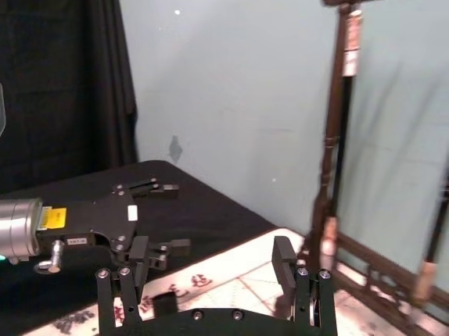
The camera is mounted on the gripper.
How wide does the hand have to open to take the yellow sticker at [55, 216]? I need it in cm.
2 cm

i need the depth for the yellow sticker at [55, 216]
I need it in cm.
31 cm

